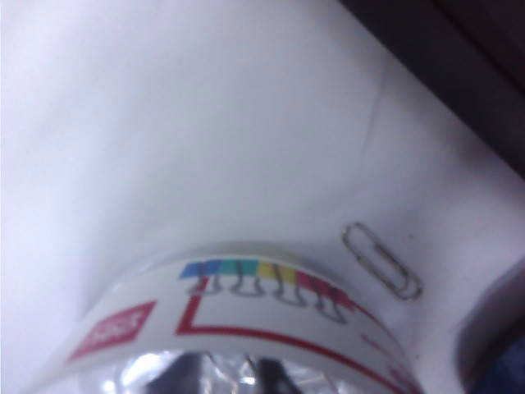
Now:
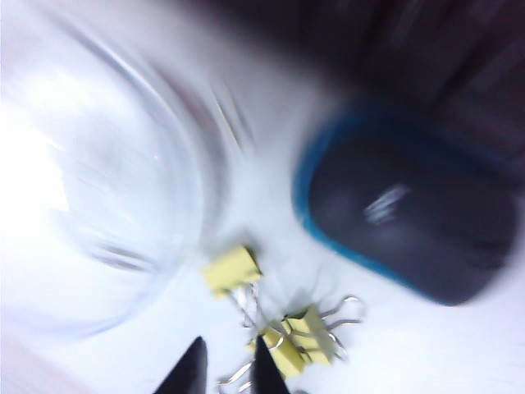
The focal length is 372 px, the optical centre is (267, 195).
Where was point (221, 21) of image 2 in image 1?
[463, 107]
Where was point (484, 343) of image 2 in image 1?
out of view
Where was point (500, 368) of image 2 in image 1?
out of view
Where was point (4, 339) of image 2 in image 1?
out of view
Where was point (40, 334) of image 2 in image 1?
out of view
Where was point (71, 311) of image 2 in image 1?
out of view
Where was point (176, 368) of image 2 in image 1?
on the gripper
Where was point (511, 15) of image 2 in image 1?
out of view
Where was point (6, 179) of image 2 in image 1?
out of view
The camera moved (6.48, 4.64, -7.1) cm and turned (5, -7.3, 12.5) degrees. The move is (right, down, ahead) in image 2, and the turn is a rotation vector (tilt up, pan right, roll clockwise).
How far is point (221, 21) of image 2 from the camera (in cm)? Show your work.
Same point in image 1: (463, 107)
Lens distortion: small
Corrected for the turn = (463, 107) rotated by (-5, 7.3, -12.5) degrees = (500, 88)
Shift in x = 500 - 221 = 279 px
Pixels from centre = 500 - 267 = 233 px
Depth = (focal length * move right - pixels from centre * move ahead) / shift = (372 * 6.48 - 233 * (-7.1)) / 279 = (2410.56 - (-1654.3)) / 279 = 4064.86 / 279 = 14.6 cm
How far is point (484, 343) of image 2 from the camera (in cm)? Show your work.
Same point in image 1: out of view, so can't triangulate
Depth by eye: about 17.3 cm
